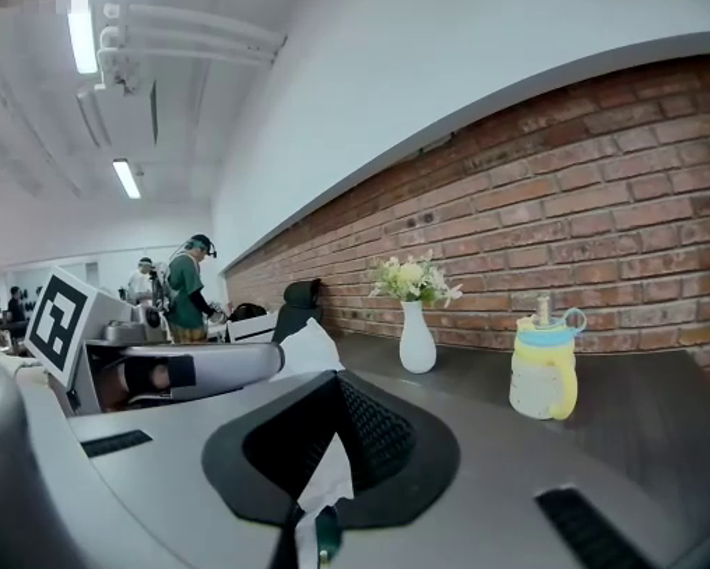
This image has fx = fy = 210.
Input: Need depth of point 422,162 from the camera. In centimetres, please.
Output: ~65.6 cm.
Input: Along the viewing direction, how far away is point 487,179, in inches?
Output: ~20.5 in.
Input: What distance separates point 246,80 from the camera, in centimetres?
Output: ~135.2 cm.
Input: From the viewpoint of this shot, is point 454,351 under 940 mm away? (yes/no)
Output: Yes.
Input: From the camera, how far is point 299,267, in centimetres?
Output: ~141.9 cm.
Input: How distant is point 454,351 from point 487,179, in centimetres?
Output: ~53.8 cm.
